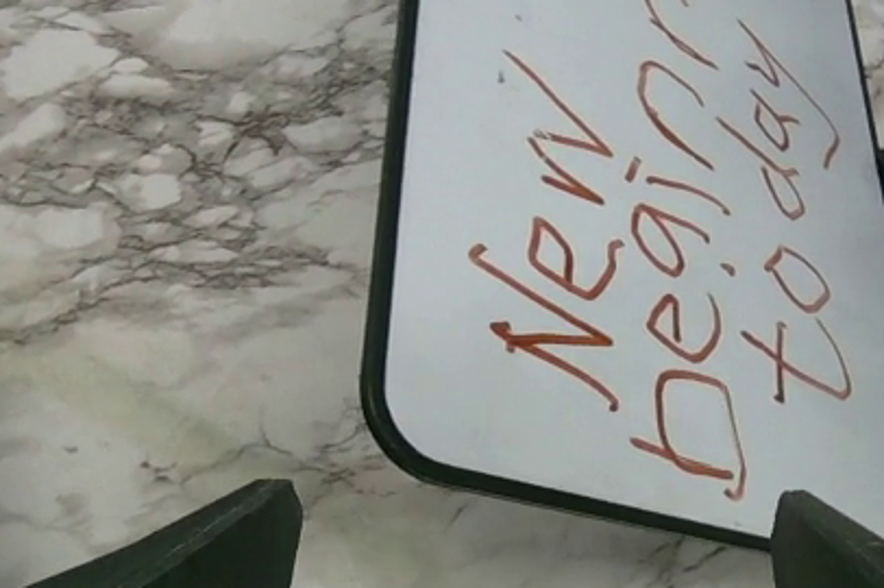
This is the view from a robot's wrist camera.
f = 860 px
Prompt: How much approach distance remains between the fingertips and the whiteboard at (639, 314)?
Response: approximately 142 millimeters

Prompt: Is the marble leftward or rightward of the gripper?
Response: left

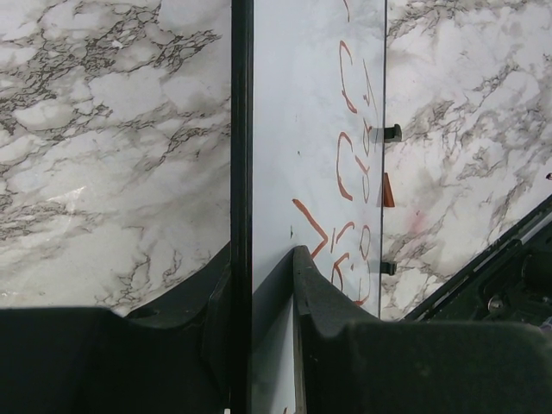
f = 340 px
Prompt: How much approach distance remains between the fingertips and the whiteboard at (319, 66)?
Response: approximately 69 millimeters

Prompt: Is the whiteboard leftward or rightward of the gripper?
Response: right

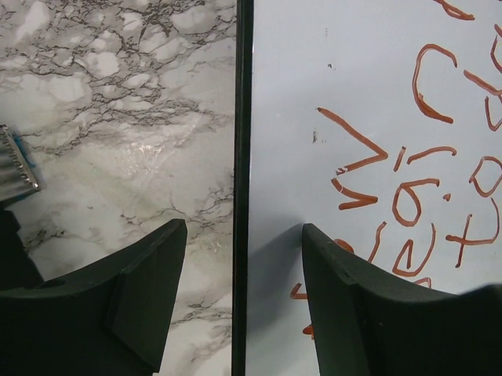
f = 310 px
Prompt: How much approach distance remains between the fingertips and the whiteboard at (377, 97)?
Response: approximately 59 millimeters

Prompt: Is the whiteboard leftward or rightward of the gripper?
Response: right

